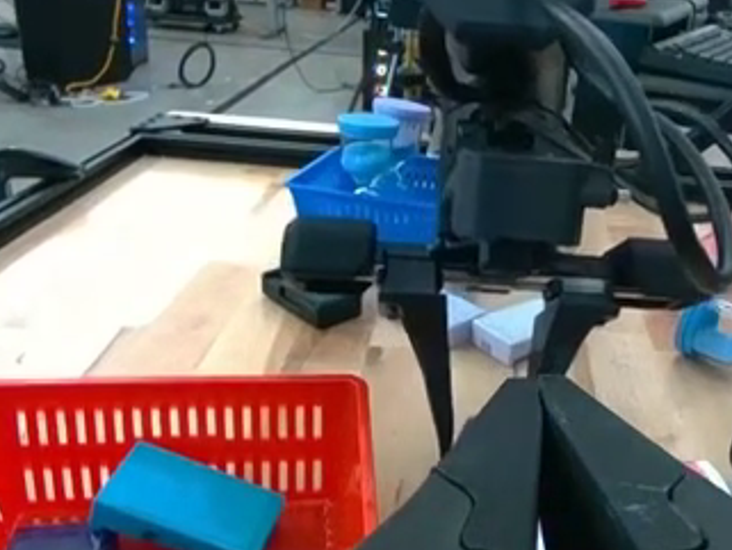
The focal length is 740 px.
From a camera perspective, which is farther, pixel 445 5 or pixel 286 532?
pixel 286 532

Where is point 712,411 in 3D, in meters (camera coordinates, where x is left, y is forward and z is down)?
(-0.189, 0.381, 0.075)

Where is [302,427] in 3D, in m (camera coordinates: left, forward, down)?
(0.025, 0.312, 0.063)

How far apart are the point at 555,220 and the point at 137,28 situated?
4954mm

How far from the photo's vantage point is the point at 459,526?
0.204ft

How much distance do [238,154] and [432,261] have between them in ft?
1.559

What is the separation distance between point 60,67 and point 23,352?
4224 millimetres

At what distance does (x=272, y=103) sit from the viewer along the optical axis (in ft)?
13.701

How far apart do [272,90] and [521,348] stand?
13.927ft

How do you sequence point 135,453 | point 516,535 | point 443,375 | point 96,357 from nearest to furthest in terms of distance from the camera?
point 516,535
point 135,453
point 443,375
point 96,357

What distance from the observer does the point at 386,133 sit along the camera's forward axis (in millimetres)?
516

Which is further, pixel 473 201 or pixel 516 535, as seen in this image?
pixel 473 201

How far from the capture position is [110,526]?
27.6 cm

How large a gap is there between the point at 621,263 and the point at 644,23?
0.742m

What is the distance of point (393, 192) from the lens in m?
0.543

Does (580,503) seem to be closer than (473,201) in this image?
Yes

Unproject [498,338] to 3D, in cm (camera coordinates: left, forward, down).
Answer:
(-7.8, 42.5, 3.7)

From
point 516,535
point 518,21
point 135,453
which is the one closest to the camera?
point 516,535

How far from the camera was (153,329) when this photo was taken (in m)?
0.455

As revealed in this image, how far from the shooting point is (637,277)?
1.008 ft

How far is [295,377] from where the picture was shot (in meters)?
0.307

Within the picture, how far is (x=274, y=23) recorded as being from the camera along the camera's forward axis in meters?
5.703

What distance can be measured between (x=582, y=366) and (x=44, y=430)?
27.8 centimetres
